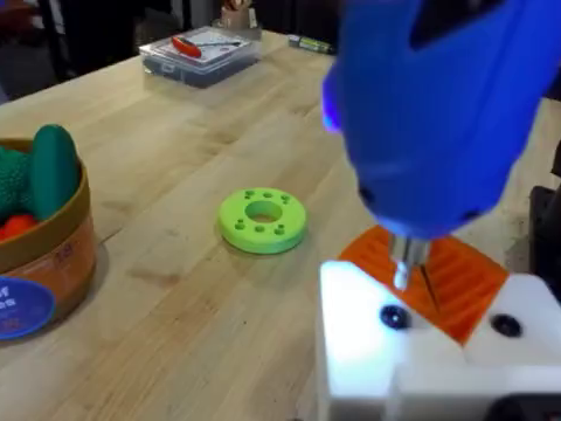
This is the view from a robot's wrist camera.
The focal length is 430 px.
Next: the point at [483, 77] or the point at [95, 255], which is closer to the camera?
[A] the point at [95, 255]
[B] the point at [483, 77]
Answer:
[B]
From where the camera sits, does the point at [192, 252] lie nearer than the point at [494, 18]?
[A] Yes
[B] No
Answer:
[B]
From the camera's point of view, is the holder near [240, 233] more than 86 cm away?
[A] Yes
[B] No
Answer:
[B]
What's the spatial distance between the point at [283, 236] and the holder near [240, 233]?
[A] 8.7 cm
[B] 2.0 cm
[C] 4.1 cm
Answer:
[C]
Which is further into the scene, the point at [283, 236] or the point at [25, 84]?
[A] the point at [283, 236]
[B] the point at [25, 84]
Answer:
[B]
